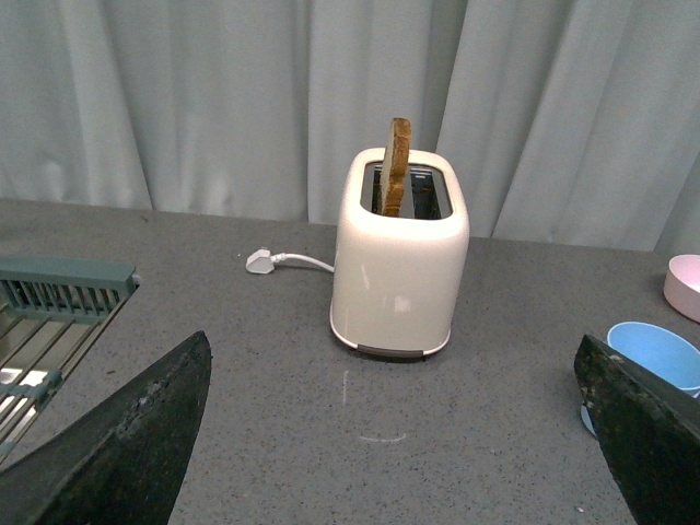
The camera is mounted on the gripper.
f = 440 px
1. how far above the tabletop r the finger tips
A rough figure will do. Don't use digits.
Twenty-eight centimetres.
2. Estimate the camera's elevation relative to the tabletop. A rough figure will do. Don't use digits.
Thirty-five centimetres.
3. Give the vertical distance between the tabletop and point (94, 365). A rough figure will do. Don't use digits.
Zero centimetres.
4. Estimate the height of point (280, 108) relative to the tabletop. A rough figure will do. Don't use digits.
Eighteen centimetres.
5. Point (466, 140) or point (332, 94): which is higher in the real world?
Point (332, 94).
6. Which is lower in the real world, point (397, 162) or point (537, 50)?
Point (397, 162).
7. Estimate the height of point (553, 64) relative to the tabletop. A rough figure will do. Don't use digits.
Twenty-seven centimetres.
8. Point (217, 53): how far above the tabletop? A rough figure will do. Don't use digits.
Twenty-five centimetres.
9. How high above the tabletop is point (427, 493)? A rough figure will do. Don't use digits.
Zero centimetres.
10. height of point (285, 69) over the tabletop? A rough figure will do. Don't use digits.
Twenty-four centimetres.
